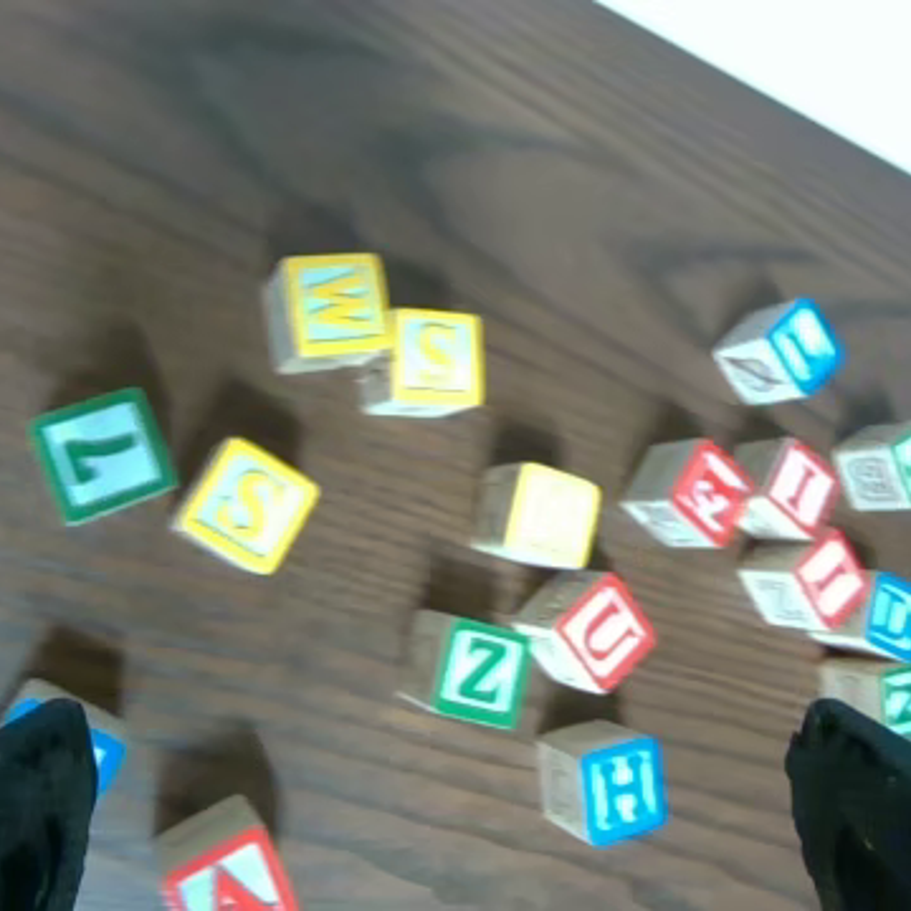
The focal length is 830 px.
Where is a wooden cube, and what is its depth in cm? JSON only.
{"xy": [601, 775], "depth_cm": 27.0}
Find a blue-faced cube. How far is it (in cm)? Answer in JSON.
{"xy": [780, 353], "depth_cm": 31.9}
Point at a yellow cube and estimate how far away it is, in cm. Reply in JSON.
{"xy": [426, 378], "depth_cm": 25.7}
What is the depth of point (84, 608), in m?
0.240
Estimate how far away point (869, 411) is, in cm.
37.8
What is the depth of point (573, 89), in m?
0.326
